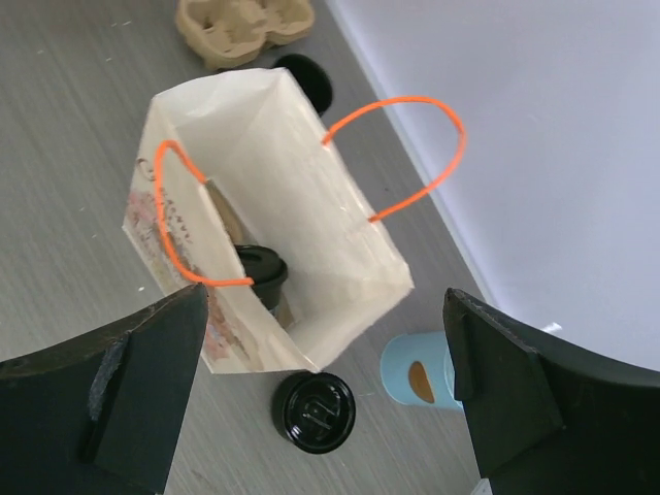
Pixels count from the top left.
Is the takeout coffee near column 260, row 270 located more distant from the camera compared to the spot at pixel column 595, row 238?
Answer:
No.
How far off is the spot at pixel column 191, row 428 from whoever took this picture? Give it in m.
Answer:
0.466
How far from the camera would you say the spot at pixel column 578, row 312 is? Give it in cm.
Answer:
67.2
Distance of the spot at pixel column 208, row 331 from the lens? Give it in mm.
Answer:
414
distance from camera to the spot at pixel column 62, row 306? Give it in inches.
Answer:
17.1
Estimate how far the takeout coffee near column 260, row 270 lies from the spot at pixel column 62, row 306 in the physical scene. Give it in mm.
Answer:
221
